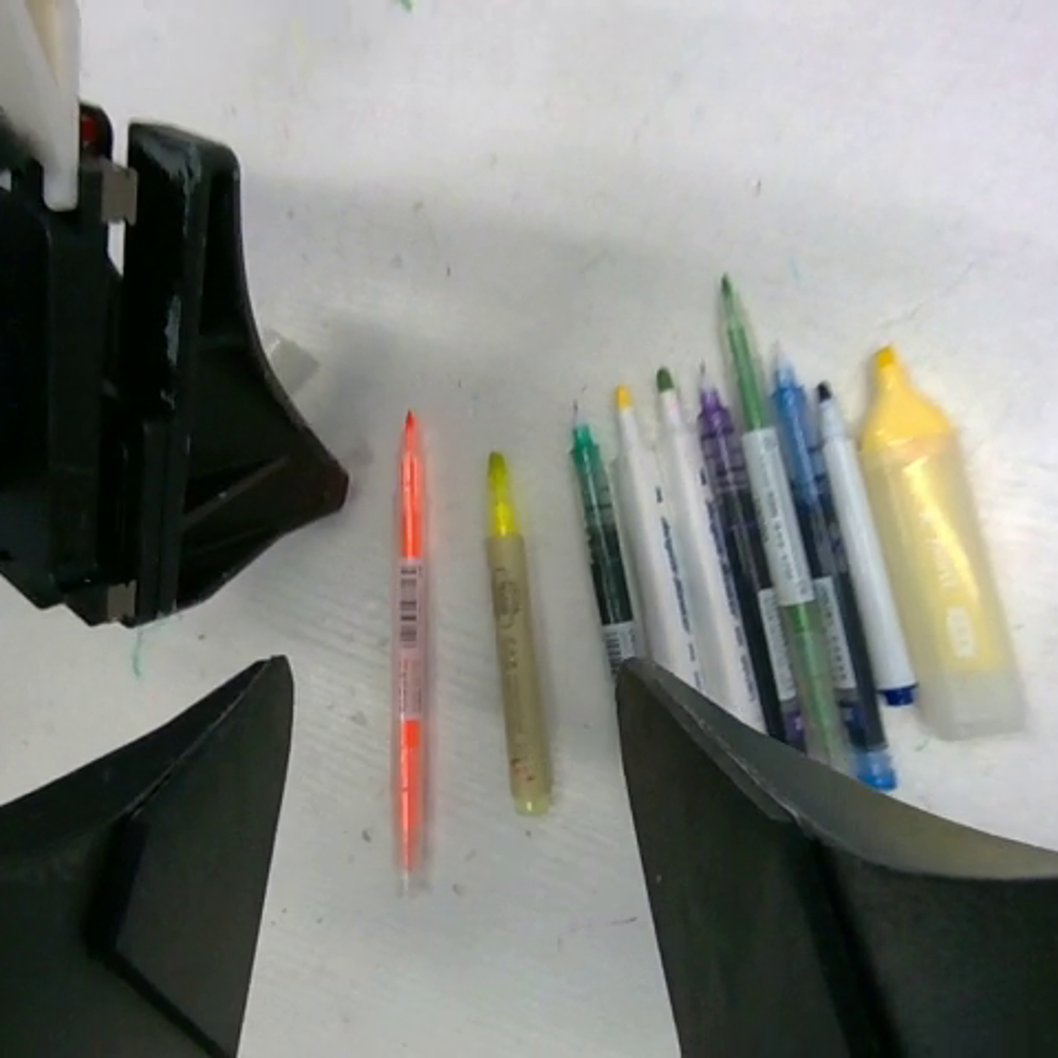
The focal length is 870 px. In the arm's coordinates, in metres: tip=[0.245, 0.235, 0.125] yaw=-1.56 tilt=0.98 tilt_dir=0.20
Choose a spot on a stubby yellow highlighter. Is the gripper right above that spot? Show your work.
Stubby yellow highlighter: at (915, 474)
Spot straight below the gripper: (558, 631)
Error right in the picture ~ 0.095 m
Error up in the picture ~ 0.041 m
Picture right, in the arm's axes = (cos(yaw), sin(yaw)) = (cos(-1.56), sin(-1.56)) = (0.011, -1.000)
Picture up, in the arm's axes = (-sin(yaw), cos(yaw)) = (1.000, 0.011)
Move = error right * picture right + error up * picture up = 0.095 * (0.011, -1.000) + 0.041 * (1.000, 0.011) = (0.042, -0.095) m
New position = tip + move = (0.245, 0.235) + (0.042, -0.095) = (0.287, 0.140) m
Length of the move = sqrt(0.042**2 + (-0.095)**2) = 0.104 m
Lined up (within 0.02 m)? 0.104 >= 0.02, so no
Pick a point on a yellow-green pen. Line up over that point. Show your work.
Yellow-green pen: at (527, 754)
Spot straight below the gripper: (558, 631)
Error right in the picture ~ -0.008 m
Error up in the picture ~ -0.035 m
Picture right, in the arm's axes = (cos(yaw), sin(yaw)) = (cos(-1.56), sin(-1.56)) = (0.011, -1.000)
Picture up, in the arm's axes = (-sin(yaw), cos(yaw)) = (1.000, 0.011)
Move = error right * picture right + error up * picture up = -0.008 * (0.011, -1.000) + (-0.035) * (1.000, 0.011) = (-0.035, 0.008) m
New position = tip + move = (0.245, 0.235) + (-0.035, 0.008) = (0.210, 0.243) m
Length of the move = sqrt((-0.035)**2 + 0.008**2) = 0.036 m
Already lined up (within 0.02 m)? 0.036 >= 0.02, so no
